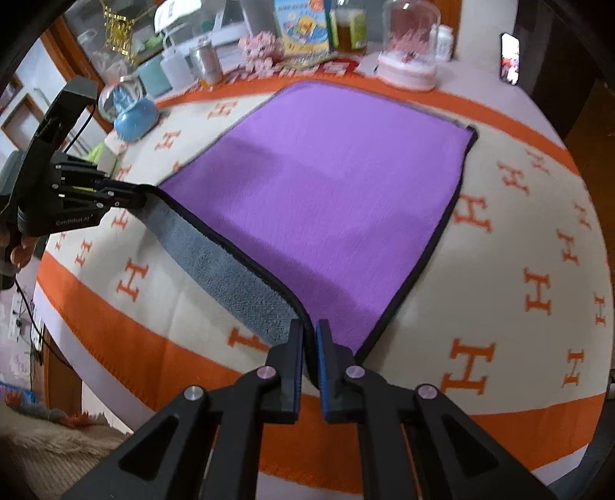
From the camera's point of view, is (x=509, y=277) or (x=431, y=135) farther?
(x=431, y=135)

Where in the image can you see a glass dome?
(409, 50)

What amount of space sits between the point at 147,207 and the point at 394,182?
0.850ft

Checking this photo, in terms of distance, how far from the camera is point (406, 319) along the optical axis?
16.8 centimetres

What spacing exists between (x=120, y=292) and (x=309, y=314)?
229 mm

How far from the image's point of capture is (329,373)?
0.249 ft

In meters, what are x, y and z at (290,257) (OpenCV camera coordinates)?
(-0.015, -0.006, 0.195)

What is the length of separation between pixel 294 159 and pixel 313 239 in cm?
10.1

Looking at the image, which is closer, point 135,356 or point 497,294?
point 497,294

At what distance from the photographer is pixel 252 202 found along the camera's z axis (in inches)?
8.71

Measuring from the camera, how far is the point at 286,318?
5.17 inches

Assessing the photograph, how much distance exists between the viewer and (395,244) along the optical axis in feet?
0.613

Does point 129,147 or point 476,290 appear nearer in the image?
point 476,290

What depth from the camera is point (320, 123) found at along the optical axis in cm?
25.3

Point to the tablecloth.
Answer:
[538, 239]

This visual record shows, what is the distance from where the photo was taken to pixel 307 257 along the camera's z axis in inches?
7.61

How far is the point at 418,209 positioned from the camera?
7.68 inches

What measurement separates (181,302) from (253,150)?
0.609 feet

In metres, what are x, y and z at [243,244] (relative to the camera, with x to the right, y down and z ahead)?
(-0.058, -0.018, 0.206)
